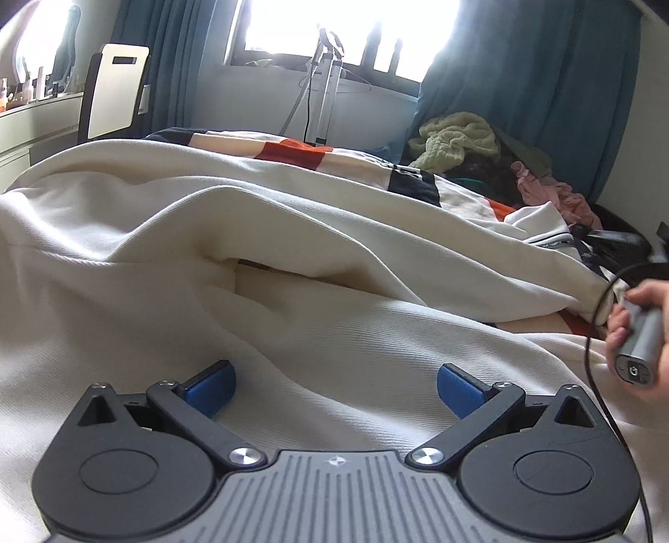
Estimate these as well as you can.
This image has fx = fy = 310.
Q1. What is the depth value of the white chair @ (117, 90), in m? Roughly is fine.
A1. That's 0.75 m.

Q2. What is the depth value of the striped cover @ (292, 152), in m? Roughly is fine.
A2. That's 0.45 m.

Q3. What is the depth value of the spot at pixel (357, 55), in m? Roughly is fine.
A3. That's 1.37 m.

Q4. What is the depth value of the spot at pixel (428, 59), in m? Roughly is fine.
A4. That's 1.32 m.

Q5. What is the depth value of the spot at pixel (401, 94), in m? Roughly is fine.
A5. That's 1.36 m.

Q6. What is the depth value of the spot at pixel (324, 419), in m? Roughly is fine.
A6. That's 0.12 m.

